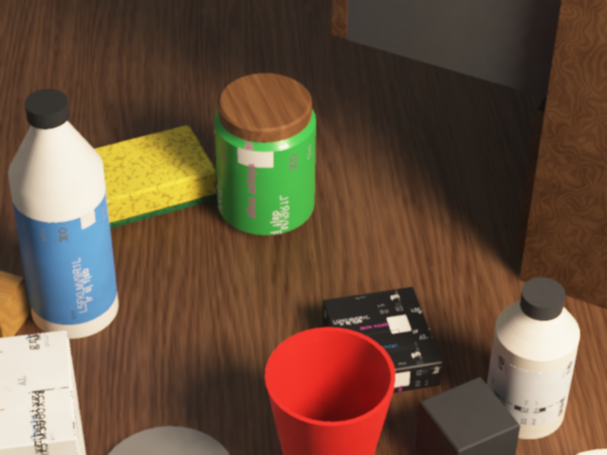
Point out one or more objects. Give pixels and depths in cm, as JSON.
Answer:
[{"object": "bottle", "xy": [534, 357], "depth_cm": 101.8}, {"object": "box", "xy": [392, 331], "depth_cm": 111.7}]

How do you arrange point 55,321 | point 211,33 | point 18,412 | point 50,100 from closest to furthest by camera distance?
point 18,412 → point 50,100 → point 55,321 → point 211,33

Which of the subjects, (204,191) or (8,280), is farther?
(204,191)

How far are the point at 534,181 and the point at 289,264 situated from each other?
0.216 metres

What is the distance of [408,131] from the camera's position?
1.337m

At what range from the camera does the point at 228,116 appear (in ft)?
3.824

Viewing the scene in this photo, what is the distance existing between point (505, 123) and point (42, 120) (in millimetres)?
488

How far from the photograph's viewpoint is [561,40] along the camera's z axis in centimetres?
103.3

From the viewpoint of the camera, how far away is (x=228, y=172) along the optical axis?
119.6cm

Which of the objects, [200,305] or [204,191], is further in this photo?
[204,191]

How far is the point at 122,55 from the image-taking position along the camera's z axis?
4.656ft

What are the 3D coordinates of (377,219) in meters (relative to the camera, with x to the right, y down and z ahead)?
(0.062, -0.007, 1.250)

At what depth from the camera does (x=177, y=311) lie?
116.8 cm

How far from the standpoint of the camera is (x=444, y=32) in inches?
43.27

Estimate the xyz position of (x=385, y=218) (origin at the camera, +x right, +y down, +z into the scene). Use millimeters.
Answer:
(70, -8, 1251)

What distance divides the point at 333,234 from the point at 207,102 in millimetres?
212

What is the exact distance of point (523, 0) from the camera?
105.0cm

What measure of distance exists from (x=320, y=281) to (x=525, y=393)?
222 mm
